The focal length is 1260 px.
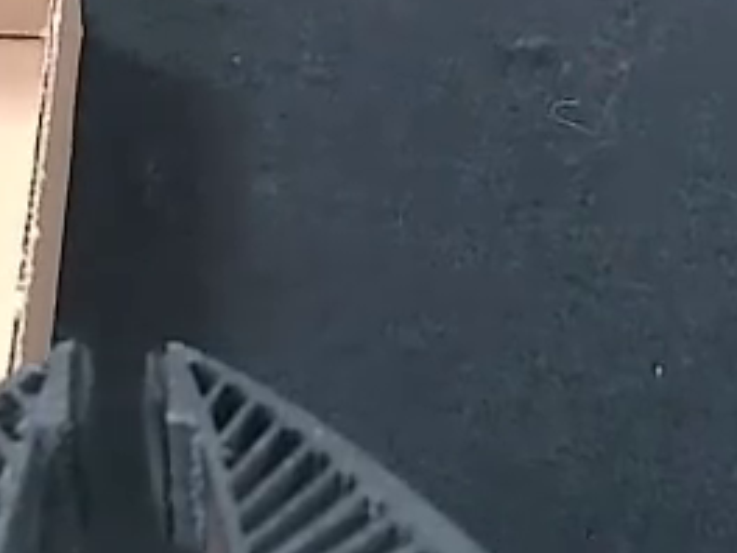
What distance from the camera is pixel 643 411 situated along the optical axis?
0.760ft

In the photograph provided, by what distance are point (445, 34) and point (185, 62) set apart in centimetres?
5.7

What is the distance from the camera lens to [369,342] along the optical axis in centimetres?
23.2

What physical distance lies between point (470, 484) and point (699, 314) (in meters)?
0.057

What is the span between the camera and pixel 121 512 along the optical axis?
0.206 m

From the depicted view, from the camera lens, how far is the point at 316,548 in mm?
105

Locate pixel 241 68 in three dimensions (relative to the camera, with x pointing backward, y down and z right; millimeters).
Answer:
(-265, -44, -27)

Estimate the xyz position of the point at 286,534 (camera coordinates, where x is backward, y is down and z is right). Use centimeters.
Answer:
(-10.8, 2.2, -0.7)

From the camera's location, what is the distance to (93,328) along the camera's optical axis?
22.7 centimetres

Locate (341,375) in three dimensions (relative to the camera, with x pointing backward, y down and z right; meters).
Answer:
(-0.228, 0.018, -0.005)

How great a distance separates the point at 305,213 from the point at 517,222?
4.1cm

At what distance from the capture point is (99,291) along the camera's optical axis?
231 millimetres

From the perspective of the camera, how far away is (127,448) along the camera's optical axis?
0.210 metres

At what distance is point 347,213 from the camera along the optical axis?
0.812ft

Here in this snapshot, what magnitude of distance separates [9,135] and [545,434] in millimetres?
117

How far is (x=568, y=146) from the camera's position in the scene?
26.3cm
